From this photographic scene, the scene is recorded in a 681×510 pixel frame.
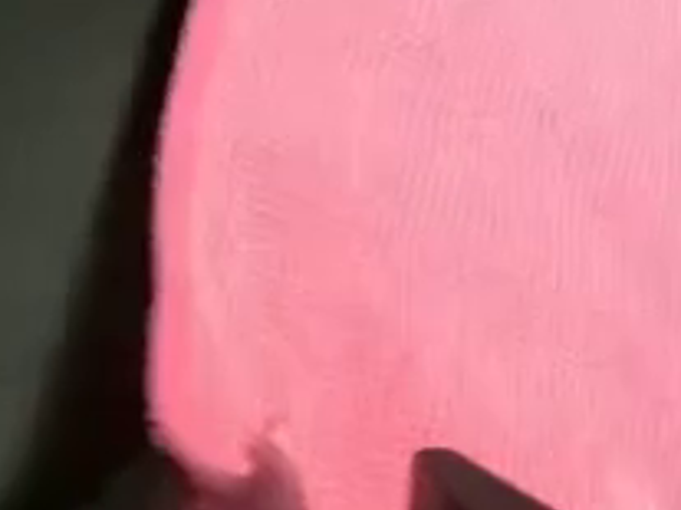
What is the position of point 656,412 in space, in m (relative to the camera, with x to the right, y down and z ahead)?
(0.043, 0.022, 0.156)

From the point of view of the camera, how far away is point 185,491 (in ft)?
0.358

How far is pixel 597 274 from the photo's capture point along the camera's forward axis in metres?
0.157

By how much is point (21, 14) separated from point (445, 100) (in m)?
0.058

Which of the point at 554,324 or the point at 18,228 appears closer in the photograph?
the point at 18,228

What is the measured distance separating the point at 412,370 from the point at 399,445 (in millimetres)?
10

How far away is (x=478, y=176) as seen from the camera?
0.151 metres

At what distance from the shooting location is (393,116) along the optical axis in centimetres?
14.6

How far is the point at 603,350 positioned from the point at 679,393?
0.015m

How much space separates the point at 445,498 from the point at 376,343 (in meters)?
0.042

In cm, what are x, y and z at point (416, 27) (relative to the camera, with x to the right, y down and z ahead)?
(1.0, -3.1, 15.3)

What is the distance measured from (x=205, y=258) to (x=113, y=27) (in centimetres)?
3.7

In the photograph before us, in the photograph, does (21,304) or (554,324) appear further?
(554,324)

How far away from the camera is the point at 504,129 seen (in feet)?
0.511

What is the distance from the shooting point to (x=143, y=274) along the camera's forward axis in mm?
134

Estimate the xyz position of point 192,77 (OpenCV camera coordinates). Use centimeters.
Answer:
(-1.9, -2.2, 13.6)

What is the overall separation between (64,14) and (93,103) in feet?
0.042

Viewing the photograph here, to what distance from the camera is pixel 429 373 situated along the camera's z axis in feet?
0.451

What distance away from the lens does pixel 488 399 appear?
0.141m

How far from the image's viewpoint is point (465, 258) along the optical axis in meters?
0.146
